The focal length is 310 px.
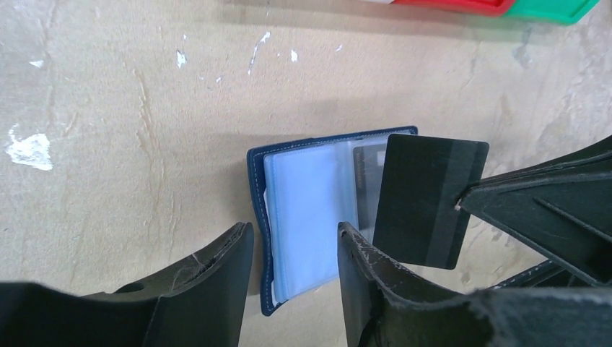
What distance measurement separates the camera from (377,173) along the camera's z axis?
23.4cm

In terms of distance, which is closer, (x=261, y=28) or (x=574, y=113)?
(x=261, y=28)

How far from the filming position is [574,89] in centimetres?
38.6

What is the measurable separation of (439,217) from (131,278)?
17.9 cm

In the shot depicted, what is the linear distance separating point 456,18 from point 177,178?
0.886 ft

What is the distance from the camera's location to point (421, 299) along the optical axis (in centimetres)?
6.0

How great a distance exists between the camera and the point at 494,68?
30.7 cm

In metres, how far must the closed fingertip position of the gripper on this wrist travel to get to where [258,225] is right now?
0.048

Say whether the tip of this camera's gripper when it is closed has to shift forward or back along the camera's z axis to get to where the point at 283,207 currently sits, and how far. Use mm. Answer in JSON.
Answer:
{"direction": "forward", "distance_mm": 39}

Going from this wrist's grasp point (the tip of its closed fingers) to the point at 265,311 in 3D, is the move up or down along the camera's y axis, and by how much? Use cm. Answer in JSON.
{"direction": "down", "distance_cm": 6.0}

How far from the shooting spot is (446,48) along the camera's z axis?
0.273 metres

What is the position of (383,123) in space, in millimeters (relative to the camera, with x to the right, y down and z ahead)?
(58, -42, 246)

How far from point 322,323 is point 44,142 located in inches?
8.19

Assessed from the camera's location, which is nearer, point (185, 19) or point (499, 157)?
point (185, 19)

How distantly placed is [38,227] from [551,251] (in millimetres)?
264

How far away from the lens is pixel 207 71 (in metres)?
0.181

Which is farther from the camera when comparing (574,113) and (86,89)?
(574,113)

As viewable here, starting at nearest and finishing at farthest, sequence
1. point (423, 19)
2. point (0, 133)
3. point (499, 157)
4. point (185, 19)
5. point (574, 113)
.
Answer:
point (0, 133) < point (185, 19) < point (423, 19) < point (499, 157) < point (574, 113)

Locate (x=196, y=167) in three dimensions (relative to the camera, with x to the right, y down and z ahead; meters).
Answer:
(-0.067, -0.005, 0.182)

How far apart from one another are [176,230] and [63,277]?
0.188ft

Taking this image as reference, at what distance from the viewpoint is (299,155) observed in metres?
0.195

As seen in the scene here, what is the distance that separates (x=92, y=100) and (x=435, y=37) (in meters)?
0.257

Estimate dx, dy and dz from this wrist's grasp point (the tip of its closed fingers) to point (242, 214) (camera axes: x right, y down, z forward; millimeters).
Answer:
(-36, -1, 50)

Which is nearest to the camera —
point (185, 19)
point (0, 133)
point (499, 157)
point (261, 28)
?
point (0, 133)

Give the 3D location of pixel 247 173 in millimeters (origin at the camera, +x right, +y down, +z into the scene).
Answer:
(-40, -2, 196)

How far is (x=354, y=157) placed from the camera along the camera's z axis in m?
0.224

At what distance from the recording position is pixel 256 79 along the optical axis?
195mm
